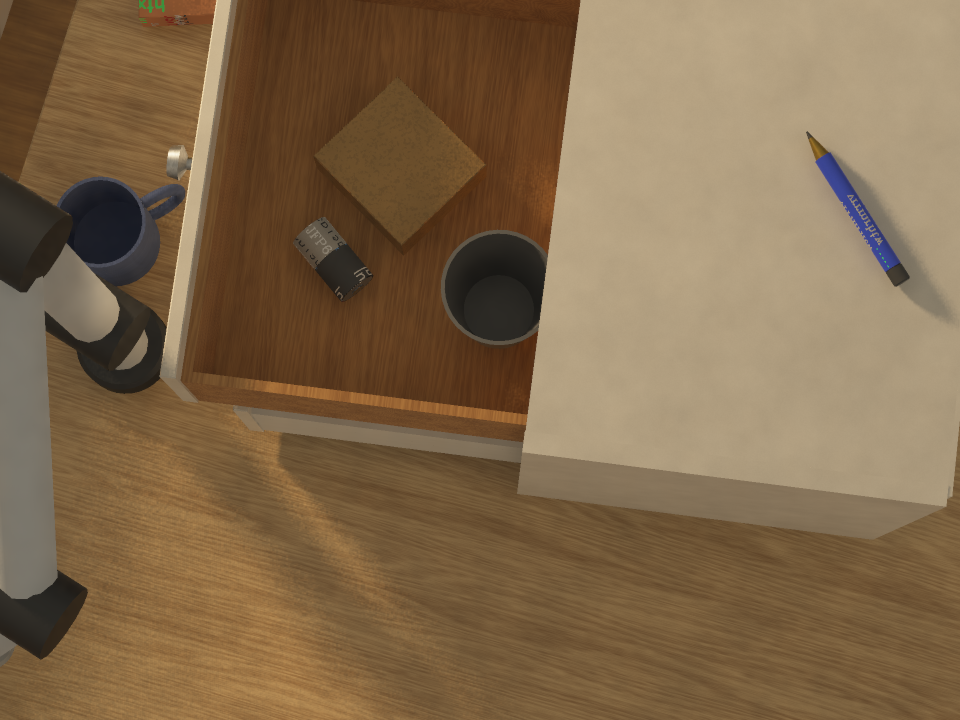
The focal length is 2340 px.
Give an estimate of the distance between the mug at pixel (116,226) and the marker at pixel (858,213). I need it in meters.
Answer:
Around 0.69 m.
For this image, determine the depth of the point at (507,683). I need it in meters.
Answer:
Around 1.99 m.
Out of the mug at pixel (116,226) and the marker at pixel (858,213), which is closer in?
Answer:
The marker.
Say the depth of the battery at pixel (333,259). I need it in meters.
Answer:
Around 1.84 m.
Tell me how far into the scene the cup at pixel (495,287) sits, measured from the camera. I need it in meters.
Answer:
Around 1.86 m.
